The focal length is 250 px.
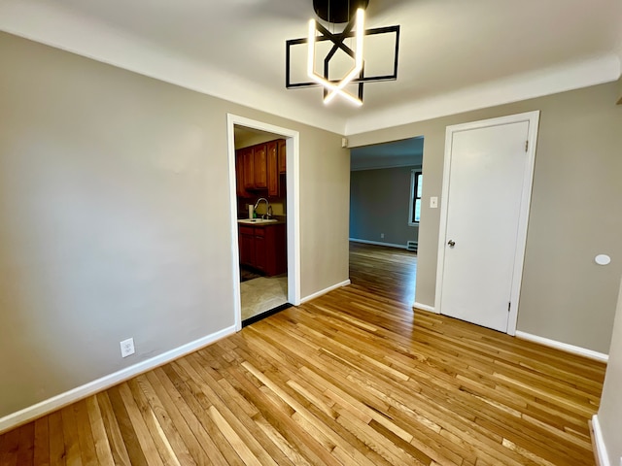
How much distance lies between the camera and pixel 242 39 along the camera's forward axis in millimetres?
1717

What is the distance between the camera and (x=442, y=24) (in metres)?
1.54

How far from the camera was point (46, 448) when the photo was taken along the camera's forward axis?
1378 mm

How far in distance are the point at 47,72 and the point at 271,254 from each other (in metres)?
3.10

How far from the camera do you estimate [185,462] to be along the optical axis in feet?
4.28

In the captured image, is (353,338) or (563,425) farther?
(353,338)

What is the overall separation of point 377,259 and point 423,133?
331cm

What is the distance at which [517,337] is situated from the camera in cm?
246

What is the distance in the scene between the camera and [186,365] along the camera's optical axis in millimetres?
2062

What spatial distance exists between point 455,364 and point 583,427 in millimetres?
722

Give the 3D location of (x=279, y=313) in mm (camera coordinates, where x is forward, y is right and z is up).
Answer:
(2984, -373, -946)

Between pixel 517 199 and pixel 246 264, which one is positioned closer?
pixel 517 199

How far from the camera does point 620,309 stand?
52.0 inches

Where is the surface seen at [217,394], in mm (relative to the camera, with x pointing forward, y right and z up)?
(1753, -650, -1121)

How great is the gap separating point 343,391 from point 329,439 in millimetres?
374

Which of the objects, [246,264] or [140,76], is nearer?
[140,76]

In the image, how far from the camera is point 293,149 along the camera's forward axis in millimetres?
2896

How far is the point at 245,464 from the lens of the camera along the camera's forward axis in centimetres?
130

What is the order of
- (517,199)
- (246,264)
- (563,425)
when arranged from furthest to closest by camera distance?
(246,264), (517,199), (563,425)

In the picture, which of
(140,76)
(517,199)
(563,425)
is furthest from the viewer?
(517,199)

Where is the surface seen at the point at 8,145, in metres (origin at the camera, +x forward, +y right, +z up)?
(1.39, -1.66, 0.48)

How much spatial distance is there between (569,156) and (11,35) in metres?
3.87

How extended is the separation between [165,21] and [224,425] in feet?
8.12
